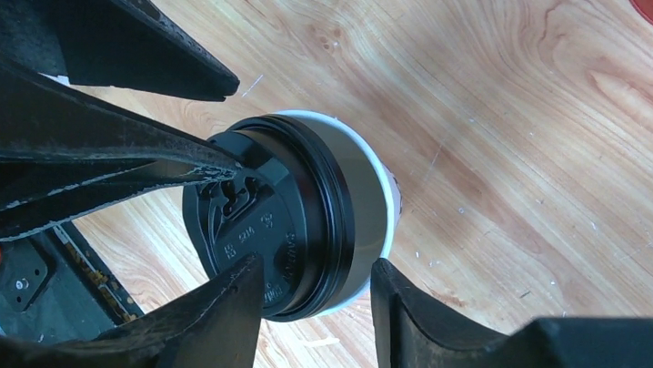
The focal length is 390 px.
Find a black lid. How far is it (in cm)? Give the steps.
Position in the image: (275, 212)
Edges: (230, 127), (316, 313)
Size in the image = √((316 - 230)² + (313 - 127)²) = 205 px
True size ≈ 8.1 cm
Depth = focal length × true size / size in the image = 390 × 8.1 / 205 = 15.4 cm
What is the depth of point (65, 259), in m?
0.371
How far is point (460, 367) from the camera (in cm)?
4.6
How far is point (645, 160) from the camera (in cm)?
21.6
